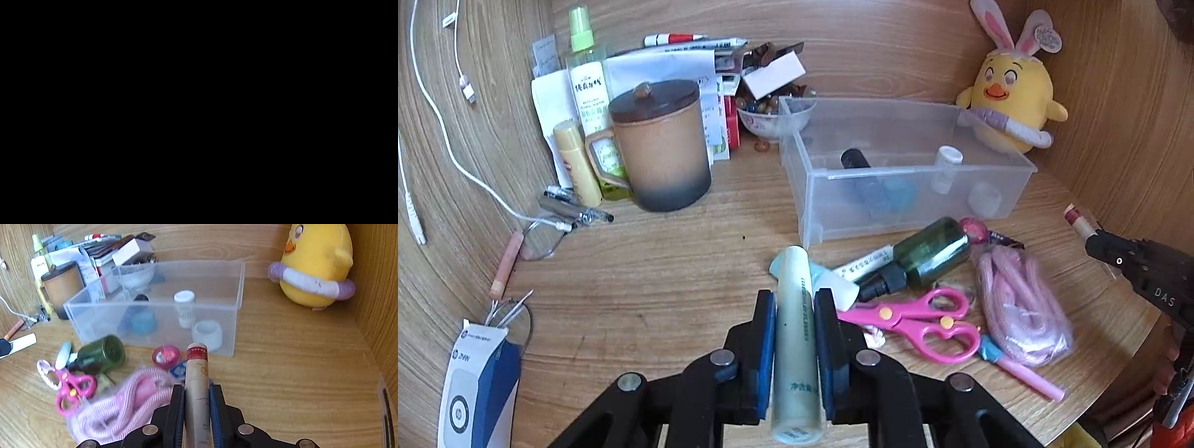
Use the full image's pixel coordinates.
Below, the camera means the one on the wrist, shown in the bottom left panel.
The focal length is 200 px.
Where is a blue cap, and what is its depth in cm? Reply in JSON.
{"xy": [143, 323], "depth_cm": 24.6}
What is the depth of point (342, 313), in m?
0.293
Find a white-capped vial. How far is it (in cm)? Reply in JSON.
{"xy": [184, 308], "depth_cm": 21.4}
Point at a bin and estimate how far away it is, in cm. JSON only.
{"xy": [159, 312], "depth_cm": 22.5}
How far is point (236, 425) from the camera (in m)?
0.079
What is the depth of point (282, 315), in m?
0.307
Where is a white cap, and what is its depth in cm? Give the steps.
Pixel: (207, 333)
Opposite edges: (192, 336), (222, 336)
Size in pixels = 222 - 192 = 30 px
Real size ≈ 3.7 cm
Depth = focal length · real size / size in pixels = 200 · 3.7 / 30 = 24.7 cm
